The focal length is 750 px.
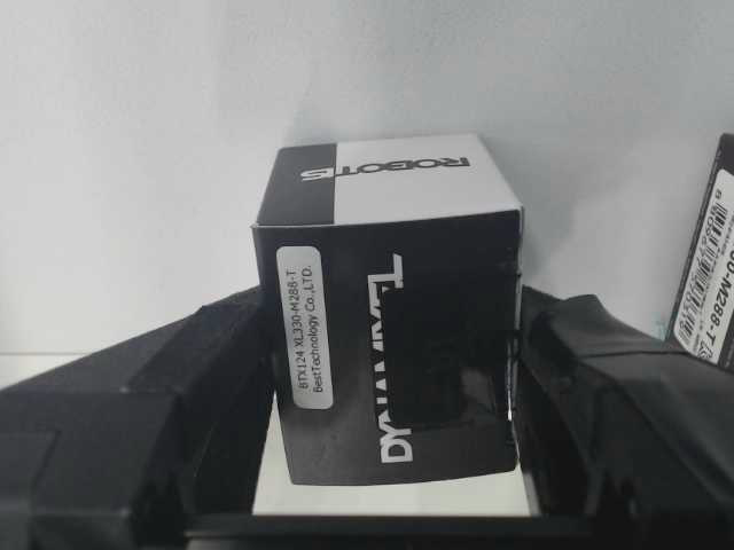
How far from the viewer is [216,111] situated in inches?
6.86

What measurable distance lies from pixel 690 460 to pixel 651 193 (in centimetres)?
11.8

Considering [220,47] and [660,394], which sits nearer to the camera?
[660,394]

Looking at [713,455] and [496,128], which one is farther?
[496,128]

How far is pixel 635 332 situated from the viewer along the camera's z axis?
0.114 metres

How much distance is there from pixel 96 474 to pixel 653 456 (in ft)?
0.193

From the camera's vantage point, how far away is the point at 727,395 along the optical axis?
0.087m

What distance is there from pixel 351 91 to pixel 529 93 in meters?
0.041

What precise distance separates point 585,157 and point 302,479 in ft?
0.330

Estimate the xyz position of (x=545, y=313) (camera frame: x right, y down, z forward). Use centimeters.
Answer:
(3.1, 0.5, 12.5)

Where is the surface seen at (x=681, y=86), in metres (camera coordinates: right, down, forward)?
(0.074, -0.046, 0.172)

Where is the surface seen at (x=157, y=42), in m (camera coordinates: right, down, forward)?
(-0.046, -0.055, 0.168)

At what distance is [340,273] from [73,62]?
0.299ft

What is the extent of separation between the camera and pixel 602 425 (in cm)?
8.9

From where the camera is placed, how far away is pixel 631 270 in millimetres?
192

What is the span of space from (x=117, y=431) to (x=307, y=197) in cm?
6.4

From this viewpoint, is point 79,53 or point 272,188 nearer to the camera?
point 272,188

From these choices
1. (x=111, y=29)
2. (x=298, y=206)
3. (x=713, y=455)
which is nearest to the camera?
(x=713, y=455)

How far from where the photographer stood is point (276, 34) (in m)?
0.167

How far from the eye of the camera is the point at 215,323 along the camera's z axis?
4.73 inches

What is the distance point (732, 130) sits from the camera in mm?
176

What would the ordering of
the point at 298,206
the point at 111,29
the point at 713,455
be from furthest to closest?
1. the point at 111,29
2. the point at 298,206
3. the point at 713,455

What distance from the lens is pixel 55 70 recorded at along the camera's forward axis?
17.0cm
